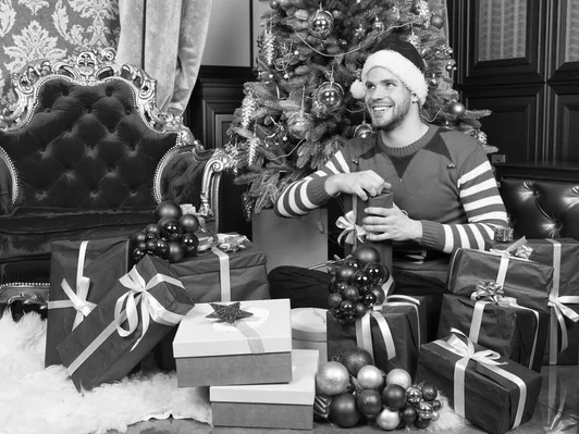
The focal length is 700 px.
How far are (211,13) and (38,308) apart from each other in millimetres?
2044

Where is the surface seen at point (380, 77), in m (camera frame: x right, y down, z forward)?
(0.34, -0.53, 2.62)

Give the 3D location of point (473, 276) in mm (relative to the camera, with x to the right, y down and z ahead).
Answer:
(600, 195, 2265)

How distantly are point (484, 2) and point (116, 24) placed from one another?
8.30 ft

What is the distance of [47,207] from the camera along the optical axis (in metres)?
3.28

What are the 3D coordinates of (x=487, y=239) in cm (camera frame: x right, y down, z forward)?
(71, 8, 250)

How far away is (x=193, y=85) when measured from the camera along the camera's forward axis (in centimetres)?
389

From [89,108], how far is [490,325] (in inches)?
90.2

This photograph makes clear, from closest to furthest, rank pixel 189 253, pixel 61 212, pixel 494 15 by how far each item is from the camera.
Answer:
pixel 189 253
pixel 61 212
pixel 494 15

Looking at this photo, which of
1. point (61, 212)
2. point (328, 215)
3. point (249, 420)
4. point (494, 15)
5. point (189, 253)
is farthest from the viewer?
point (494, 15)

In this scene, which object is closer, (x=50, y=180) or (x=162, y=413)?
(x=162, y=413)

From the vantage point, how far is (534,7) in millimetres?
4443

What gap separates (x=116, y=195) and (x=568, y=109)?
9.30ft

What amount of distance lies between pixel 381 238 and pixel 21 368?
4.20 ft

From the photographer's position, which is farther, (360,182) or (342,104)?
(342,104)

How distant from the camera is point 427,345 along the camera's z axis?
2.06 meters

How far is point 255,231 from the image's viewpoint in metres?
3.76

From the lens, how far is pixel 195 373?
1.96m

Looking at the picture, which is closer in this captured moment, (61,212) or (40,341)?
(40,341)

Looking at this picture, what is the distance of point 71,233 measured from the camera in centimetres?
276

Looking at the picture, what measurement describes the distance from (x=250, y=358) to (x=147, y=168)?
1797mm

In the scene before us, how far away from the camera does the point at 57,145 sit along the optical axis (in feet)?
11.1

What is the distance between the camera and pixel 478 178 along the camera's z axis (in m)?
2.57
